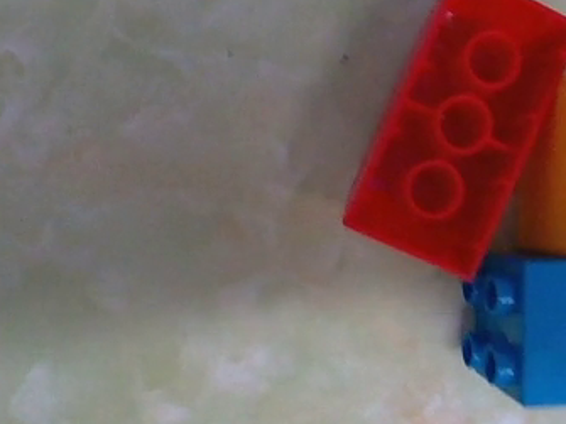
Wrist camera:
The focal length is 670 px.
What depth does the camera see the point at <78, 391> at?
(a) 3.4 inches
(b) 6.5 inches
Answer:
b
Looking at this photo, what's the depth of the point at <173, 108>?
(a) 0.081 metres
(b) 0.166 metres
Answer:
b
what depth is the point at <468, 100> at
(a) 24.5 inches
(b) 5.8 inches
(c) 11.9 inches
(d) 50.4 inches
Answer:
b
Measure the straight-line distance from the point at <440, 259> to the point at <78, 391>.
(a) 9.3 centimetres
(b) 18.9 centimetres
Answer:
a
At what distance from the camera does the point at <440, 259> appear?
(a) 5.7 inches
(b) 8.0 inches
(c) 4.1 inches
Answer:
a
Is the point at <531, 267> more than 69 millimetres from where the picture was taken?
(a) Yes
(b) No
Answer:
a
